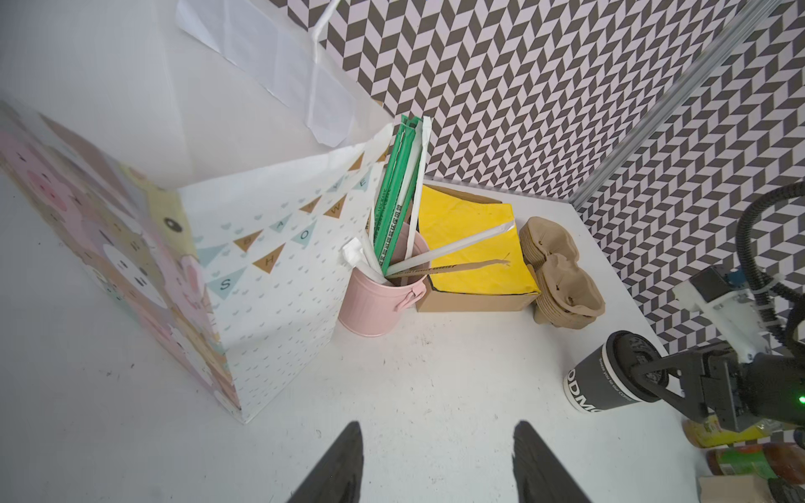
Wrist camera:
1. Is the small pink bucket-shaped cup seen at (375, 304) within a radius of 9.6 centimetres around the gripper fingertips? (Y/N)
N
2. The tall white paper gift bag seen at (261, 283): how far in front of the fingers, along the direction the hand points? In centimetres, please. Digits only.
6.6
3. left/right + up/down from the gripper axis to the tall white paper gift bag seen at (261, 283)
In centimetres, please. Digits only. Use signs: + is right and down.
[-8.6, -2.0]
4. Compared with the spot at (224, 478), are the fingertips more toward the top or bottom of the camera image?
top
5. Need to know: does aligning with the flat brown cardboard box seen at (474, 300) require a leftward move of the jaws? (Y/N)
N
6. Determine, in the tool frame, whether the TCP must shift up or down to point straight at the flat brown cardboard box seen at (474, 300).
down
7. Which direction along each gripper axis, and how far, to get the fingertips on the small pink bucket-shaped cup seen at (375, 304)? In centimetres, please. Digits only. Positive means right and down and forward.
[-6.2, +8.2, +20.8]
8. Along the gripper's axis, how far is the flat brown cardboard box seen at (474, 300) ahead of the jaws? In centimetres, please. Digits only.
31.7
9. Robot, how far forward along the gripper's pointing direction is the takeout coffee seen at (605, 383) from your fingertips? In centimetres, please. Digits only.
21.6
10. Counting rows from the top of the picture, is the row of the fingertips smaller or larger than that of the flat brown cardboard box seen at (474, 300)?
larger
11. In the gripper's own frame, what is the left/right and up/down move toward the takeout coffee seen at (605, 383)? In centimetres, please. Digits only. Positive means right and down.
[+23.4, +20.2]
